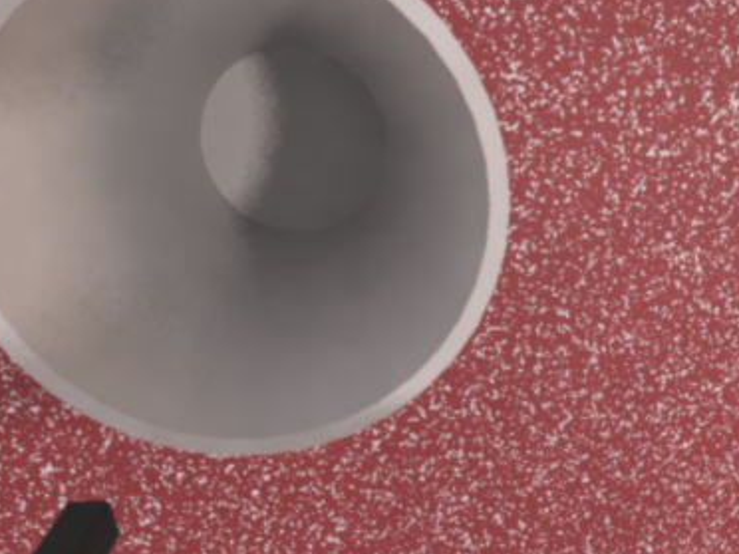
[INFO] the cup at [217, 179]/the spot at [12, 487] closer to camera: The cup at [217, 179].
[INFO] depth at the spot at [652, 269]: 194 mm.
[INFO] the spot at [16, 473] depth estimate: 212 mm.
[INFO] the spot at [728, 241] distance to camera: 191 mm.
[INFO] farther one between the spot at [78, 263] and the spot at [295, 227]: The spot at [295, 227].
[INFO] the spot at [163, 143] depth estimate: 155 mm.
